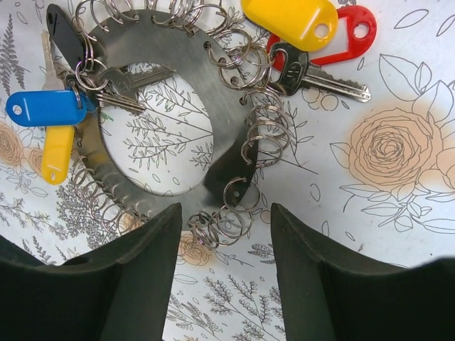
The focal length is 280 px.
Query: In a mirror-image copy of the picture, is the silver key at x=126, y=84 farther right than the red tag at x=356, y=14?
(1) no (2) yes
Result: (2)
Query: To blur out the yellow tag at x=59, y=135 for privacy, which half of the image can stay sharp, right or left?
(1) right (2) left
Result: (1)
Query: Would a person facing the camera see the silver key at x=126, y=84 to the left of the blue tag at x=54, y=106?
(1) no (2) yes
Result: (2)
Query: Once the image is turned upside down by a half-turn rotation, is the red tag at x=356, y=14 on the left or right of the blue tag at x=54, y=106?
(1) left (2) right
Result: (1)
